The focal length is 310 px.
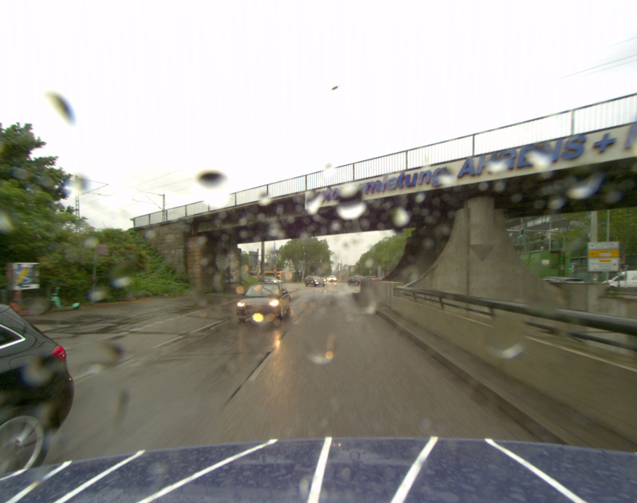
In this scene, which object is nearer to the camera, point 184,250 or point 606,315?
point 606,315

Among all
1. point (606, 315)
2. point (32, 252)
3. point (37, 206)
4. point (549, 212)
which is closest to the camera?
point (606, 315)

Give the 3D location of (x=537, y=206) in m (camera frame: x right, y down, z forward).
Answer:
(12.24, -2.45, 17.27)

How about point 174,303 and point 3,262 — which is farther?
point 174,303

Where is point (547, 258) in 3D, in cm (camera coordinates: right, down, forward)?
(1888, 58, 2505)

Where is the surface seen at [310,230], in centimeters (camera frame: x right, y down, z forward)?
(-60, -159, 2473)

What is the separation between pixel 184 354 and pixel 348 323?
5560mm

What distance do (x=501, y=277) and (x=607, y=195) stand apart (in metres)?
6.07

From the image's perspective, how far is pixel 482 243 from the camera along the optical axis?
12.9 metres

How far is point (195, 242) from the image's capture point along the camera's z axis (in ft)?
85.0

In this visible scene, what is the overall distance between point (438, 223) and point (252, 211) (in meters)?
12.4

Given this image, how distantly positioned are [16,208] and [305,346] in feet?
49.2

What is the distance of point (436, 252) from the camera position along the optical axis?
57.6ft

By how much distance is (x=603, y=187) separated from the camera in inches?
487

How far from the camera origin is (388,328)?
9208 mm

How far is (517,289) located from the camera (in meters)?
13.0

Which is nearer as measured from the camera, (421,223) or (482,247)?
(482,247)

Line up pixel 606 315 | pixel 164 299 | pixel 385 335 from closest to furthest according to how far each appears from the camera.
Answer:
pixel 385 335, pixel 606 315, pixel 164 299

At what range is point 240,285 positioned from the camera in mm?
35448

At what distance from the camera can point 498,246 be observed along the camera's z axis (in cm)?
1313

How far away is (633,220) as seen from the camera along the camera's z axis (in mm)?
37973

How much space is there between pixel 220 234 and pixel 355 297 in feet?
44.2

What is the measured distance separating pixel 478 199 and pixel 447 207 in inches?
192
